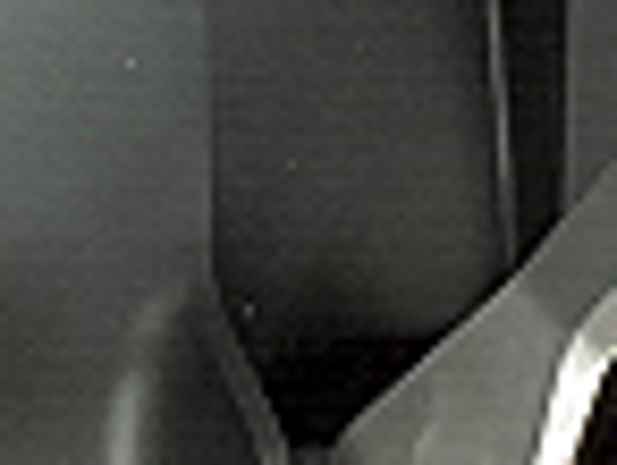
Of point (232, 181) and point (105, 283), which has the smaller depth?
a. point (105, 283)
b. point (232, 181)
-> a
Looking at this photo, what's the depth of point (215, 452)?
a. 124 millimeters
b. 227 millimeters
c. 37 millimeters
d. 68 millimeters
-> b
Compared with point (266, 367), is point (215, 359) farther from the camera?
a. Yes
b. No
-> b
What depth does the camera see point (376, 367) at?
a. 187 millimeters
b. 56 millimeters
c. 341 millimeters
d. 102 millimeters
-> c
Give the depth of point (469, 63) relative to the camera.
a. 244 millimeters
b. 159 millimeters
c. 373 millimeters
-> c
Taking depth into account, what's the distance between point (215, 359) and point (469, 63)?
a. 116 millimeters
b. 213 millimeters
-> b
